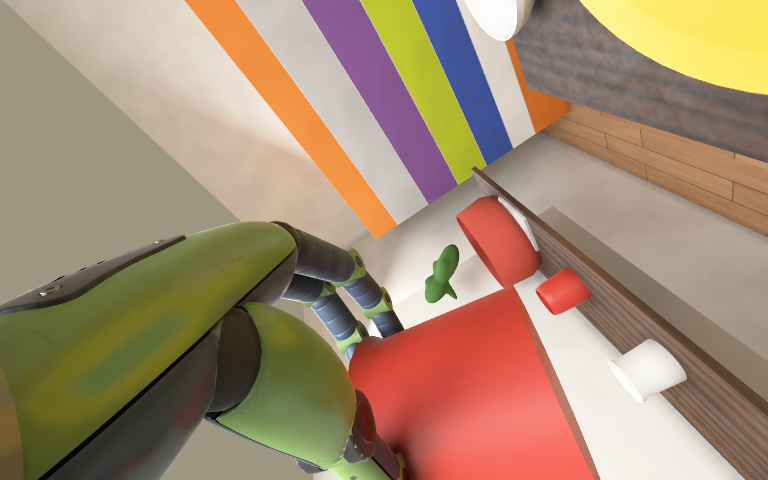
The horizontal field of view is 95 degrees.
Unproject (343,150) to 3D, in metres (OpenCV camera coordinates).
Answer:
(-0.258, -0.571, 2.263)

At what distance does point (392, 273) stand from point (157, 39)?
2276 mm

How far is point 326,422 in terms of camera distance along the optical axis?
0.091m

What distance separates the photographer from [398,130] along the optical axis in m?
2.276

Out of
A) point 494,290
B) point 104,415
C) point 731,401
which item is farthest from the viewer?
point 494,290

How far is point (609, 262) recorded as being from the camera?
1.322 m

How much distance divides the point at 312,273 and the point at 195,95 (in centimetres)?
290.8

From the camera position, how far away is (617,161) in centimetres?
234.3

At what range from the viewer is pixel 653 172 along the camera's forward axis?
6.845ft

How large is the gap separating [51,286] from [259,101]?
2.910m

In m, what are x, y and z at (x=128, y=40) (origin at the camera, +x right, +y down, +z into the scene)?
(-1.642, -1.282, 2.281)

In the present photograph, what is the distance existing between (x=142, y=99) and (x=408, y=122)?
6.101ft

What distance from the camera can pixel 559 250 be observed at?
1023 millimetres

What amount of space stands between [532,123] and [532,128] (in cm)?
3.6

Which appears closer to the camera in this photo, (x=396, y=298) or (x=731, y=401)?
(x=731, y=401)

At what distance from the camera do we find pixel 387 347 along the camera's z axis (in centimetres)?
17.2

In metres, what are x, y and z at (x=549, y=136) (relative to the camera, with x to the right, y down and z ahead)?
(1.395, -0.873, 2.991)

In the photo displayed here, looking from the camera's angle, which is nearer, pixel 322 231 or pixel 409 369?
pixel 409 369

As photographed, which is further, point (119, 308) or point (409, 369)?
point (409, 369)

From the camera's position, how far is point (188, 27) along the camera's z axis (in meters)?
2.315

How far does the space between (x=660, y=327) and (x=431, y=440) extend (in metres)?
0.800

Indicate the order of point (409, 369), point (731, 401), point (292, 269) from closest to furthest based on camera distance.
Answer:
point (292, 269) → point (409, 369) → point (731, 401)

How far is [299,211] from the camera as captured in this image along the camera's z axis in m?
3.179
